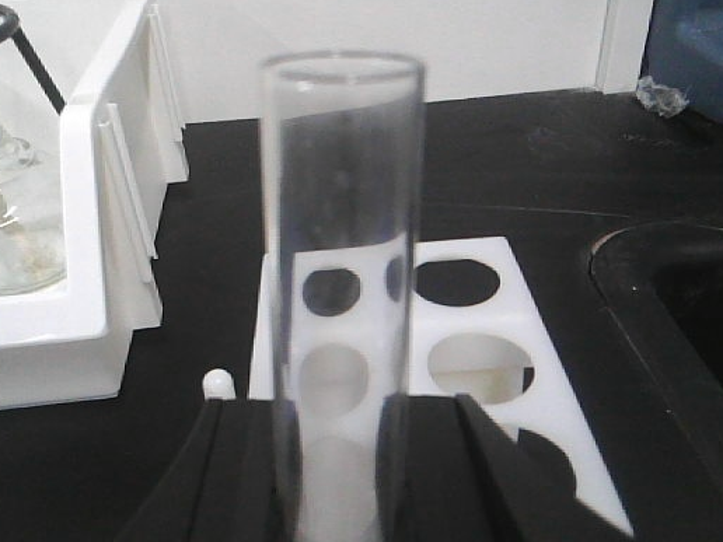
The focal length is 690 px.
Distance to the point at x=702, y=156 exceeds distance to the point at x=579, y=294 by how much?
3.9 inches
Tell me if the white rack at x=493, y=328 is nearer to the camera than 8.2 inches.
no
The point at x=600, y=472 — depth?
9.9 inches
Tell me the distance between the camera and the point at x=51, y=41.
15.7 inches
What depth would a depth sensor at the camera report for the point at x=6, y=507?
9.9 inches
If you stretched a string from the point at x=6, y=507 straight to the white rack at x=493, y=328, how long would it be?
8.1 inches
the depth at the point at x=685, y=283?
14.0 inches
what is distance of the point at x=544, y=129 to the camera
18.8 inches
